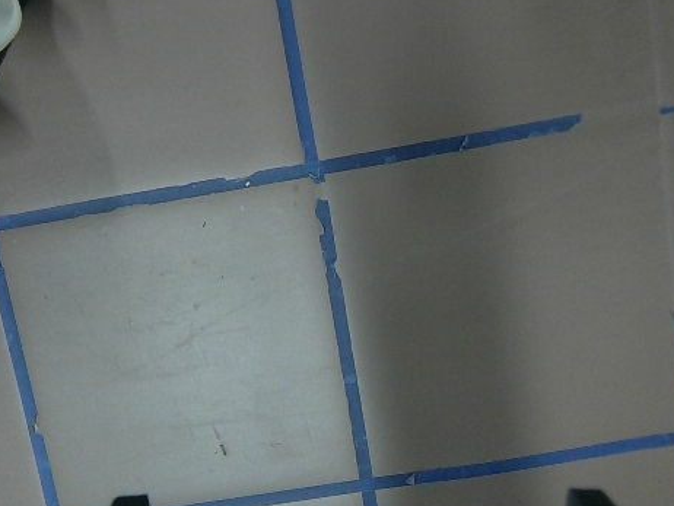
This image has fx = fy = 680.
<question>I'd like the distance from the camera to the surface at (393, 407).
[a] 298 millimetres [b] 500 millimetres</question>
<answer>b</answer>
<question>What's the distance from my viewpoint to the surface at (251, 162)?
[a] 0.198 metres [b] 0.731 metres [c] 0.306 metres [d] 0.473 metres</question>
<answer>d</answer>
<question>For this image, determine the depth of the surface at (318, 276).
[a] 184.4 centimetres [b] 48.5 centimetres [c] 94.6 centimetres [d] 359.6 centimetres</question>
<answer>b</answer>
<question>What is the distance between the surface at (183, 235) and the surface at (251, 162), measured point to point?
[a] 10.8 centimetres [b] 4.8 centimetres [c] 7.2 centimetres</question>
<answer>c</answer>
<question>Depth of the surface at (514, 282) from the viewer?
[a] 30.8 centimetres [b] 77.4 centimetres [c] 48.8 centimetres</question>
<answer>c</answer>
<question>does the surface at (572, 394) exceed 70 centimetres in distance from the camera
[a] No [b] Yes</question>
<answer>a</answer>
